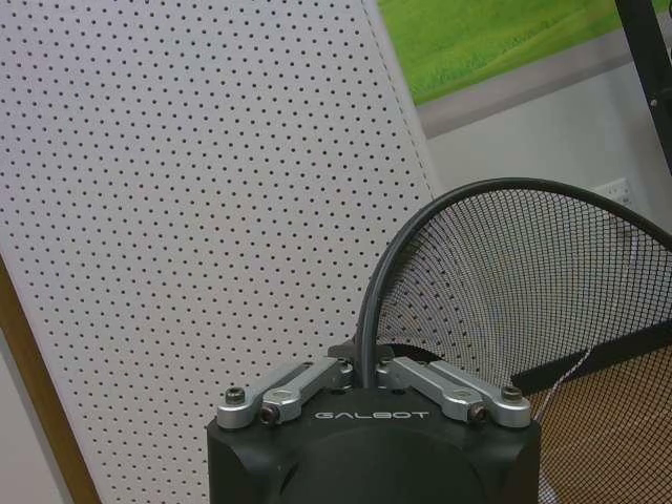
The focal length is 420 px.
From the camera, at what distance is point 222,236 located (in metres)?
0.483

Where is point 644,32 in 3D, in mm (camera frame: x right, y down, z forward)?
(643, -472, 861)

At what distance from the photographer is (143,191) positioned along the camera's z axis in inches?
18.87

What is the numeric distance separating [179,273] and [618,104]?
1092 millimetres

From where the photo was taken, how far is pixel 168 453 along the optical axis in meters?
0.499

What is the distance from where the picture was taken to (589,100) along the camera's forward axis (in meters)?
1.002

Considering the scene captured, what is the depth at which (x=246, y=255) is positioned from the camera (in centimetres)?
48.5

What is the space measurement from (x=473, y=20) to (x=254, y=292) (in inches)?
35.00

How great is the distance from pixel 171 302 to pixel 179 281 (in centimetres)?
2.7

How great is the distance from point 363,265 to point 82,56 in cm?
40.1

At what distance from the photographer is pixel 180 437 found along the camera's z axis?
1.644 ft

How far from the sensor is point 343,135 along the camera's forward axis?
0.476 m

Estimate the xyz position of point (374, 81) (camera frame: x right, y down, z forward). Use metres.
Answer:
(0.043, -0.202, 0.473)

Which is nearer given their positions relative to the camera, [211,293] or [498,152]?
[211,293]

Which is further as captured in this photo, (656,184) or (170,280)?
(656,184)

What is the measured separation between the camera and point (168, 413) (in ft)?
1.627

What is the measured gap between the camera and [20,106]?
1.545ft

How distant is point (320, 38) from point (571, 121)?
80.4cm

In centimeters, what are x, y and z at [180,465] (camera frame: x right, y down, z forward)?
(-19.1, 25.3, 50.0)

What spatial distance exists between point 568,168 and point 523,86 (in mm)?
229

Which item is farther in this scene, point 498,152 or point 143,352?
point 498,152
